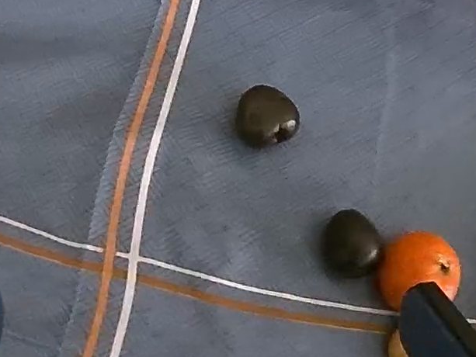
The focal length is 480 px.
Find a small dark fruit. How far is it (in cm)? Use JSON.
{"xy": [268, 119], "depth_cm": 18.8}
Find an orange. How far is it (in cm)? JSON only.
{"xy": [415, 259], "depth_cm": 16.6}
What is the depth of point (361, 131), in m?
0.21
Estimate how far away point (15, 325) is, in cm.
15.9
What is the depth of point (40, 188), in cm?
17.9
